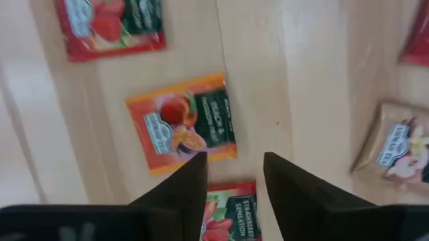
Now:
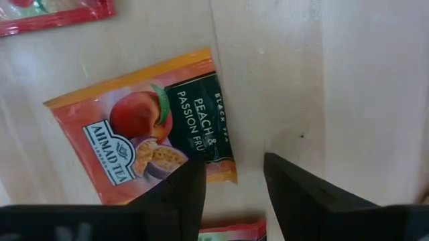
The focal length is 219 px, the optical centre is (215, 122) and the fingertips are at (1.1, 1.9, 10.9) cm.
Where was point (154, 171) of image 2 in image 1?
[183, 147]
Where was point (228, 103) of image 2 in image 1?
[233, 103]
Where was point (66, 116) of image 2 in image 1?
[133, 108]
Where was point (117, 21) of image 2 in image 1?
[166, 51]
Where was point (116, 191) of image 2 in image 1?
[158, 159]
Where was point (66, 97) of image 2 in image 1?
[135, 97]
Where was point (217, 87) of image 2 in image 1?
[226, 96]
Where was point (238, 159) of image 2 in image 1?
[238, 141]
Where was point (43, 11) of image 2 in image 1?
[123, 45]
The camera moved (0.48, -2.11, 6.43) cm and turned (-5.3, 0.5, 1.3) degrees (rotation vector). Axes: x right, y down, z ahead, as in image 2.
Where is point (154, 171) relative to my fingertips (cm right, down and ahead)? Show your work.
Match in image 1: (183, 147)
Lens distortion: small
Without the rotation = (183, 147) rotated by (5.3, -0.5, -1.3) degrees = (182, 127)
Shift in y = 127 - 171 = -44 px
Pixels from centre = 127 - 122 = 5 px
Depth = (focal length * move down - pixels from centre * move ahead) / shift = (219 * (-2.11) - 5 * 6.43) / (-44) = (-462.09 - 32.15) / (-44) = -494.24 / (-44) = 11.2 cm
Right of the camera = (x - centre x) * depth / focal length = (154 - 215) * 11.2 / 219 = -3.1 cm
Down from the camera = (y - centre y) * depth / focal length = (171 - 122) * 11.2 / 219 = 2.5 cm
From the fingertips = (right, down, depth) - fingertips = (-3.1, 2.5, 11.2) - (1.1, 1.9, 10.9) = (-4.2, 0.6, 0.3) cm
Is that point where the fingertips would close? maybe
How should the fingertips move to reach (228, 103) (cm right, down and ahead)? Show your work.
Match in image 1: (233, 103)
Lens distortion: small
Without the rotation = (233, 103) rotated by (5.3, -0.5, -1.3) degrees = (231, 82)
Shift in y = 82 - 103 = -21 px
Pixels from centre = 82 - 122 = -40 px
Depth = (focal length * move down - pixels from centre * move ahead) / shift = (219 * (-2.11) - (-40) * 6.43) / (-21) = (-462.09 - (-257.2)) / (-21) = -204.89 / (-21) = 9.8 cm
Right of the camera = (x - centre x) * depth / focal length = (228 - 215) * 9.8 / 219 = 0.6 cm
Down from the camera = (y - centre y) * depth / focal length = (103 - 122) * 9.8 / 219 = -0.9 cm
From the fingertips = (right, down, depth) - fingertips = (0.6, -0.9, 9.8) - (1.1, 1.9, 10.9) = (-0.5, -2.8, -1.1) cm
Is that point where the fingertips would close? no
